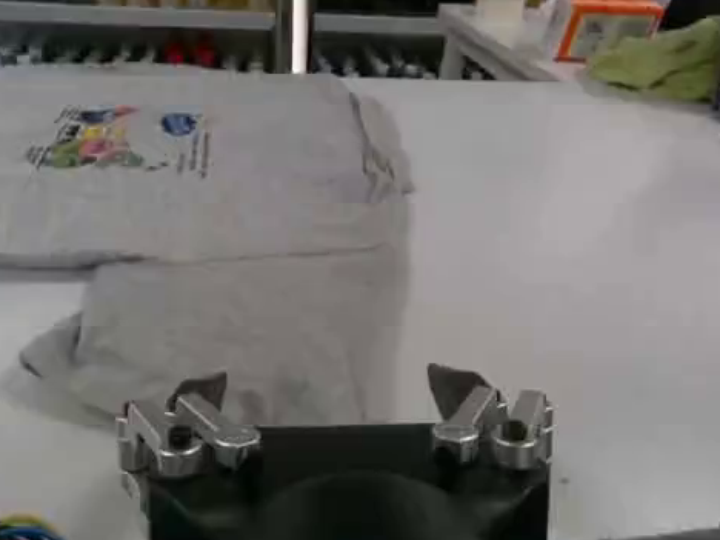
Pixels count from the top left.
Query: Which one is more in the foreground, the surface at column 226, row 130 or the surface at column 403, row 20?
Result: surface at column 226, row 130
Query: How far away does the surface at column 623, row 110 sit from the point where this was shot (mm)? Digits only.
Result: 673
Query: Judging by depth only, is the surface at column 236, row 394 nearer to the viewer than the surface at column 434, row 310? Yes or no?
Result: Yes.
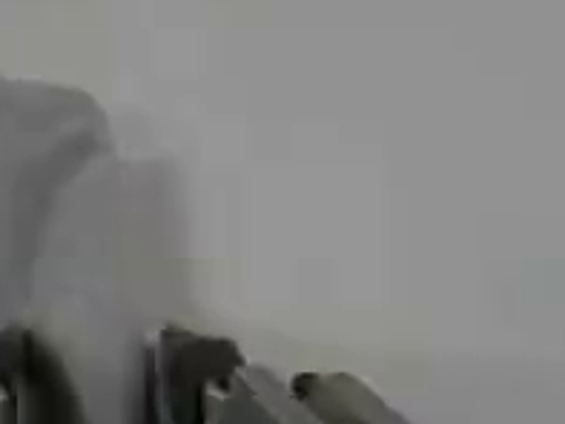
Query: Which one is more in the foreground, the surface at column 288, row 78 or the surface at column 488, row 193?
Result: surface at column 488, row 193
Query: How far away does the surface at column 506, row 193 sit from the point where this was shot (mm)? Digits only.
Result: 283
